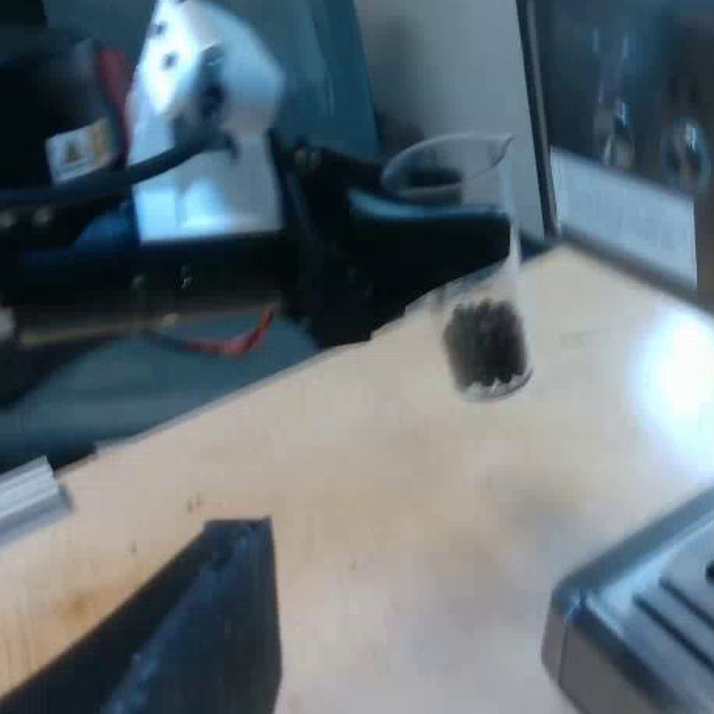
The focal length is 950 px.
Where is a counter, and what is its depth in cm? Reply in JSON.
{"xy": [367, 494], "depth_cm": 60.3}
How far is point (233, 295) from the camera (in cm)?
36.2
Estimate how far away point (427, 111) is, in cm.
222.7
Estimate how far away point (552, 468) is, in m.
0.600
